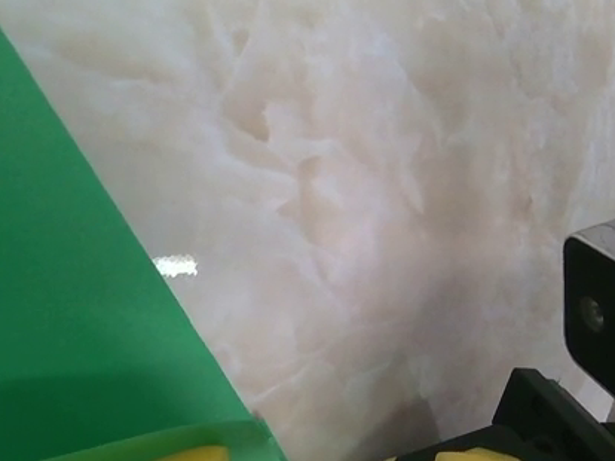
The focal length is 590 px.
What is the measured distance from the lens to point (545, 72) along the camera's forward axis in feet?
0.85

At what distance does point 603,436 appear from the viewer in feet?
0.47

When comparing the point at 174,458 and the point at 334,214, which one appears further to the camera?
the point at 334,214

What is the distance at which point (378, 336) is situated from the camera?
173 millimetres

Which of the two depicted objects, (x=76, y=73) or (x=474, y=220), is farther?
(x=474, y=220)

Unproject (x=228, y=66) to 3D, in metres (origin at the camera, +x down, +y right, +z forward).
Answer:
(-0.036, -0.018, 0.133)

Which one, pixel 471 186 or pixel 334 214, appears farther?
pixel 471 186

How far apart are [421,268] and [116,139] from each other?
0.11 meters

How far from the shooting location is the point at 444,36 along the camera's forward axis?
0.20 metres

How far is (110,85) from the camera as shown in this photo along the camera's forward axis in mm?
113

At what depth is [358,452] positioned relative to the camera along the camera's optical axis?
0.17m

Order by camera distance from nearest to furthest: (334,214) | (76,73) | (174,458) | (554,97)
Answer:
(174,458), (76,73), (334,214), (554,97)

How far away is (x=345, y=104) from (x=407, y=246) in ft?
0.16

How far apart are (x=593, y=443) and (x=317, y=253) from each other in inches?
3.36

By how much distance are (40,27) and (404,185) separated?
11.2 cm

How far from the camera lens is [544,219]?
0.857ft

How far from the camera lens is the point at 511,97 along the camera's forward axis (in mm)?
234

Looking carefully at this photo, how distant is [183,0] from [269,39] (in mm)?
24

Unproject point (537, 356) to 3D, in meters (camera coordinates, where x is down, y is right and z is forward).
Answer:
(0.057, 0.104, 0.258)

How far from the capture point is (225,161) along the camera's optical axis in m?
0.13

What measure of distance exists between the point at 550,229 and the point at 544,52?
0.08m

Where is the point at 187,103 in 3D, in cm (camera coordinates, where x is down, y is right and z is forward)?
(-2.6, -2.5, 12.5)

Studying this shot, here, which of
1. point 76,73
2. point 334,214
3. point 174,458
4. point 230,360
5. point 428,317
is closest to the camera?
point 174,458
